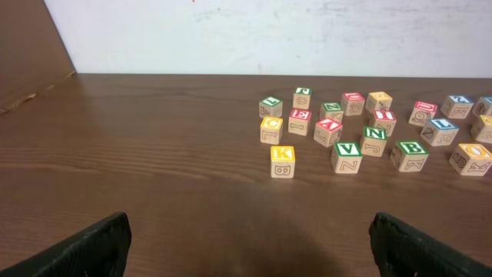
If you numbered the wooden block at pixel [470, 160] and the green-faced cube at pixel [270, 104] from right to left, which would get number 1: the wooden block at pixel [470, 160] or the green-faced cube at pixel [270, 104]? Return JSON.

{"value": "the wooden block"}

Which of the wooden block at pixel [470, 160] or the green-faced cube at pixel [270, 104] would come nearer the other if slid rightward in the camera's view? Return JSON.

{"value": "the green-faced cube"}

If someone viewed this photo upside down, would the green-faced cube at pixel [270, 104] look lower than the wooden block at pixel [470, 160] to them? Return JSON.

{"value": "yes"}

